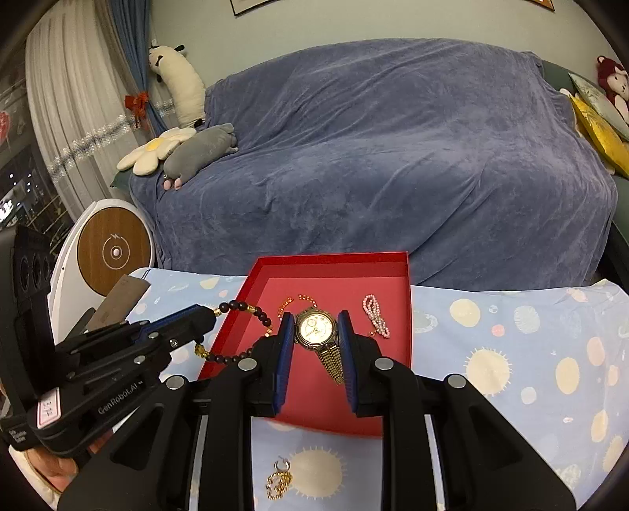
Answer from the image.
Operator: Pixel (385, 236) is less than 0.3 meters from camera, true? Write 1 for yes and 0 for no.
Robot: 0
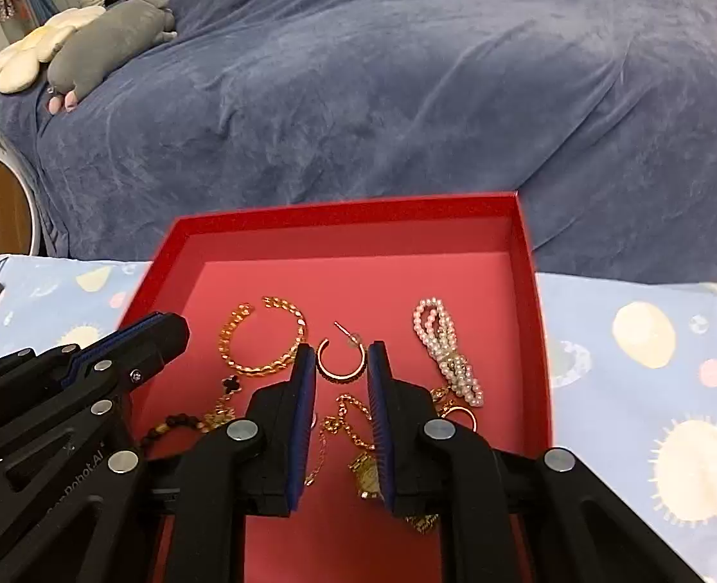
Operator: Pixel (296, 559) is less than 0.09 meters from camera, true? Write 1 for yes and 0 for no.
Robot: 0
